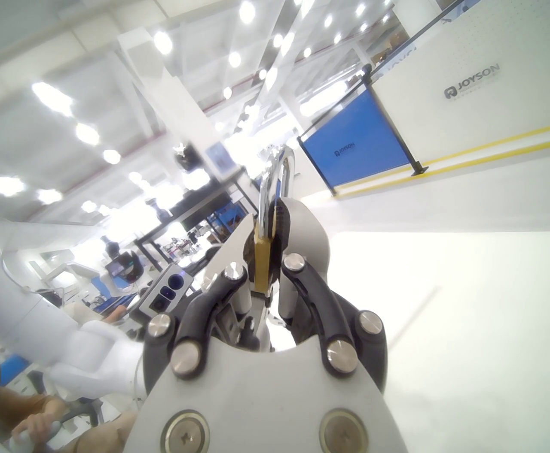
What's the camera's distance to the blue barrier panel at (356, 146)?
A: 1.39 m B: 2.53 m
B
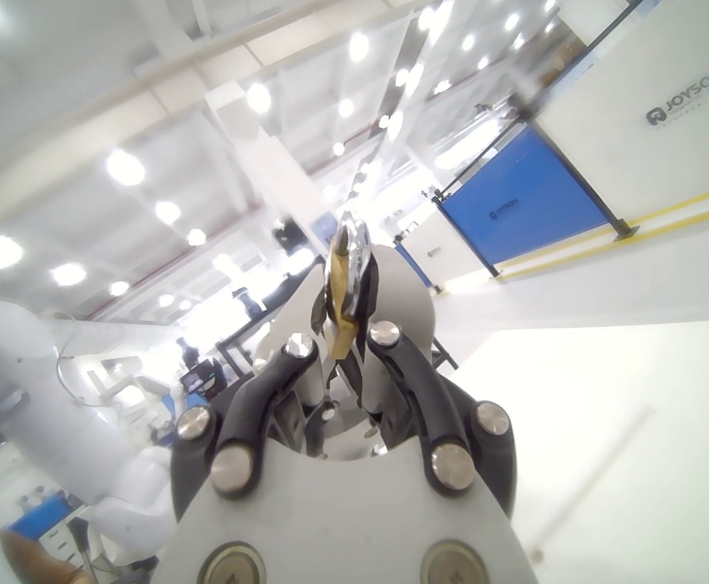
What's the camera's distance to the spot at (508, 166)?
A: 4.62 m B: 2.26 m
B
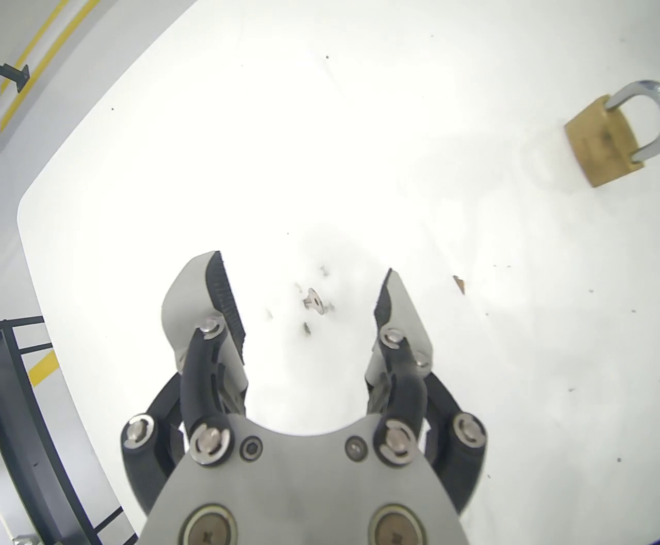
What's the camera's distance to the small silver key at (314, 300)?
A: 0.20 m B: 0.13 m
A
